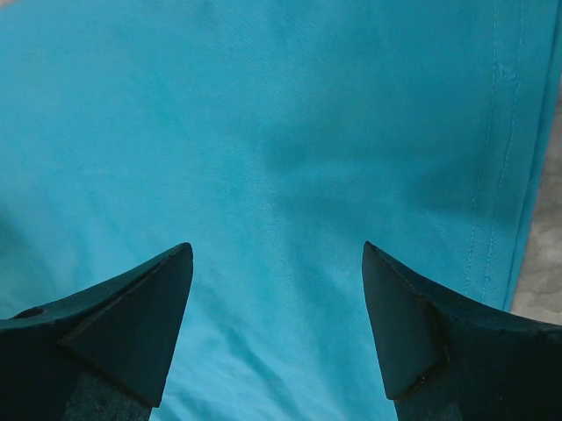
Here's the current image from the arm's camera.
As far as I can tell, point <284, 291> is 22.9 centimetres from the camera.
The distance from the camera to point <344, 360> is 23.7 centimetres.
The estimated distance from point <524, 196> to point <24, 327> is 17.3 centimetres.
